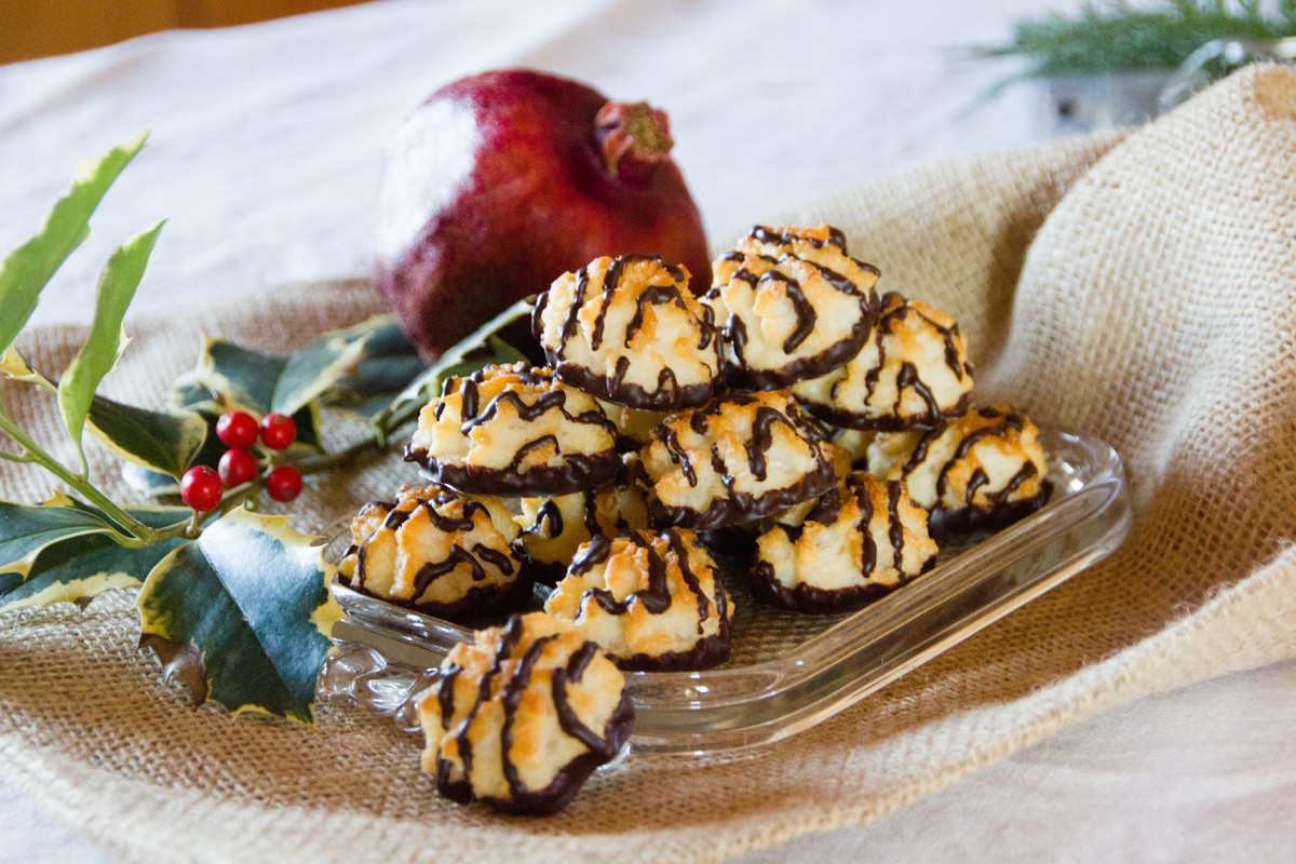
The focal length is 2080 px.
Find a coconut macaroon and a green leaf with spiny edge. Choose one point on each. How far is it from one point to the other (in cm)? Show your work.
Coconut macaroon: at (524, 716), depth ≈ 41.2 cm
Green leaf with spiny edge: at (105, 335), depth ≈ 48.1 cm
Difference in the image plane ≈ 12.8 cm
Depth difference = 48.1 - 41.2 = 6.9 cm
Distance = √(difference in the image plane² + depth difference²) = √(12.8² + 6.9²) = 14.5 cm
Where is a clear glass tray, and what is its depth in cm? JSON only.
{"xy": [790, 643], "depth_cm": 47.4}
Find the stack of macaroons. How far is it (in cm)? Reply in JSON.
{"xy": [673, 485], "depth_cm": 46.6}
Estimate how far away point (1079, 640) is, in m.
0.49
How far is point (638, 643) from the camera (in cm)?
44.7
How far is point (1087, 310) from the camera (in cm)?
57.5
